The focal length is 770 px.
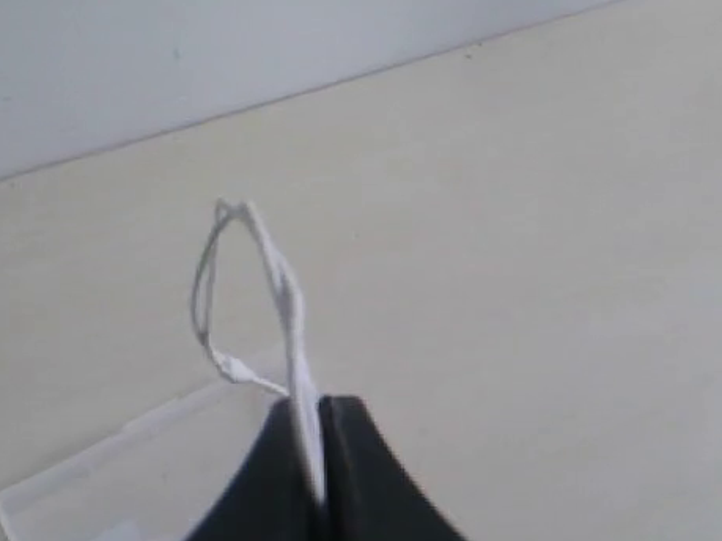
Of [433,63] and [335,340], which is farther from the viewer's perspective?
[433,63]

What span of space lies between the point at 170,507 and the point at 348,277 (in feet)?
0.370

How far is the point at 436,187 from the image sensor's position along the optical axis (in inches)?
13.75

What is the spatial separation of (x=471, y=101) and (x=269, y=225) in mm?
126

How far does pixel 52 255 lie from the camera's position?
309mm

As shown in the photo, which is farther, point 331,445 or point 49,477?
point 49,477

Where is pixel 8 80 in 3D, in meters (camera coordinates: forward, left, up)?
(0.292, 0.137, 0.074)

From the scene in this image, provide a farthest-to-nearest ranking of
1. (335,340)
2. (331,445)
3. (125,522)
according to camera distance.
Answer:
1. (335,340)
2. (125,522)
3. (331,445)

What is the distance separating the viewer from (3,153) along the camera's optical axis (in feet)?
1.051

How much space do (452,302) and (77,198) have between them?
0.165m

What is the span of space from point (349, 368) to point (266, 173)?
0.338 ft

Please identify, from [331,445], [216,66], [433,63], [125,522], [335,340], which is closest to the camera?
[331,445]

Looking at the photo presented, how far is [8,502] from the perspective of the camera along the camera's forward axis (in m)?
0.253

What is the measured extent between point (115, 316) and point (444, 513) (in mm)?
142

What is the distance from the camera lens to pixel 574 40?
417mm

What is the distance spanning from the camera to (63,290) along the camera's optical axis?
11.85 inches

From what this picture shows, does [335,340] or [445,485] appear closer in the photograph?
[445,485]

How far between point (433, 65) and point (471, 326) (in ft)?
0.504

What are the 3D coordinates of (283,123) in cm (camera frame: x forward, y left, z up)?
(36.4, 3.7, 7.0)

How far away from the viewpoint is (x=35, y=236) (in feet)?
1.030

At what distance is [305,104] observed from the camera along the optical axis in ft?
1.221

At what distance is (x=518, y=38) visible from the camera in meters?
0.413

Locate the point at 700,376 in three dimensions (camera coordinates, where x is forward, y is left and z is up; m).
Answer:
(0.307, -0.128, -0.040)
